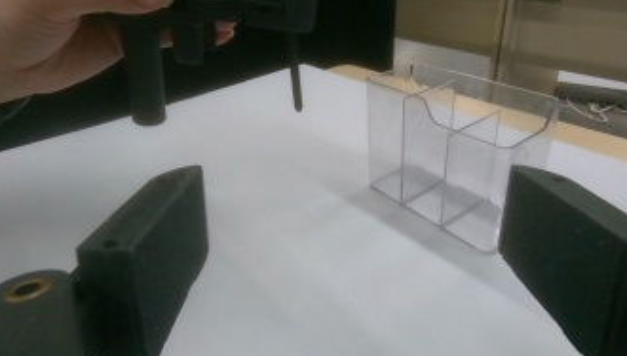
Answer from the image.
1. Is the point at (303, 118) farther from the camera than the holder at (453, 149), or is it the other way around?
point at (303, 118)
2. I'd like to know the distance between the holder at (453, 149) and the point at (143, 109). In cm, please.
22.2
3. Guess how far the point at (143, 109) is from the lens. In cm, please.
29.8
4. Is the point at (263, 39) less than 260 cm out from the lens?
Yes.
